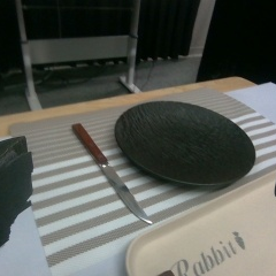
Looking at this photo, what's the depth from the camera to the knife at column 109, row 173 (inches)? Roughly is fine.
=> about 13 in
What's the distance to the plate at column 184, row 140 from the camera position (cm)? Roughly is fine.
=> about 39 cm
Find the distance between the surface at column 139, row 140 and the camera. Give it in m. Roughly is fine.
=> about 0.37 m
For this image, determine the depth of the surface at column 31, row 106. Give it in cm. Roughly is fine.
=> about 160 cm
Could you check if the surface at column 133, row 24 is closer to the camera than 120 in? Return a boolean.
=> true
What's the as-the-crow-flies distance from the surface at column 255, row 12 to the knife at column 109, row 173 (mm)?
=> about 1277 mm
